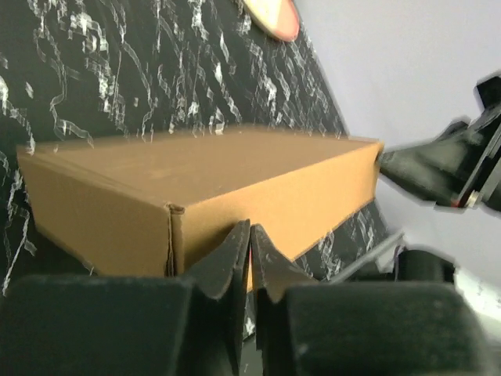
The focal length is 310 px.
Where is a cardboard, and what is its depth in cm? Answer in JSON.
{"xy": [136, 207], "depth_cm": 13.1}
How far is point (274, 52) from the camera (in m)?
0.63
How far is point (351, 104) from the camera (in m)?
0.79
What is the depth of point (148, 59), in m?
0.38
